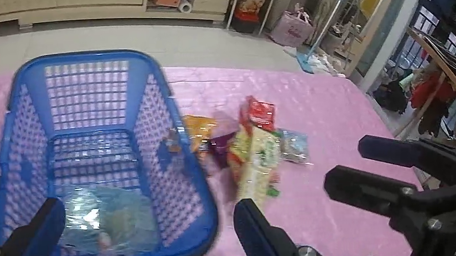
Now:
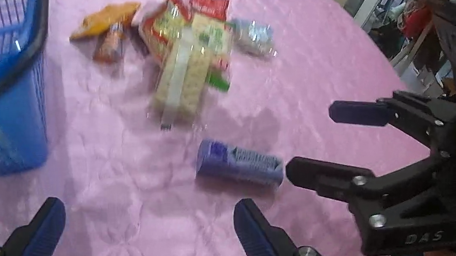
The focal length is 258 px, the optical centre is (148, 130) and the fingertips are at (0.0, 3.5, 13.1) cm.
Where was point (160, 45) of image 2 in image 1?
[235, 165]
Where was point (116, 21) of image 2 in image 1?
[200, 140]
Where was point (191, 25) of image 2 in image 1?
[252, 140]
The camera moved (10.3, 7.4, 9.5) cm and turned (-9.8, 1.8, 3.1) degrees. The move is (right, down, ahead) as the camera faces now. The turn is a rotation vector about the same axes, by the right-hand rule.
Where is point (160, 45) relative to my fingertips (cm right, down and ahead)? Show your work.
Match in image 1: (235, 165)
Lens distortion: too large to triangulate
Depth ~ 26.3 cm
Right of the camera ~ 1.2 cm
Down from the camera ~ -9.0 cm
From the fingertips = (right, down, depth) - fingertips = (1.2, -9.0, 26.3) - (0.0, 3.5, 13.1) = (1.2, -12.5, 13.2) cm
Between the fingers? no
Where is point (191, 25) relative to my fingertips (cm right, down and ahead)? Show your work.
Match in image 1: (252, 140)
Lens distortion: too large to triangulate
Depth ~ 30.7 cm
Right of the camera ~ 5.5 cm
Down from the camera ~ -13.4 cm
From the fingertips = (right, down, depth) - fingertips = (5.5, -13.4, 30.7) - (0.0, 3.5, 13.1) = (5.5, -16.9, 17.6) cm
Between the fingers? no
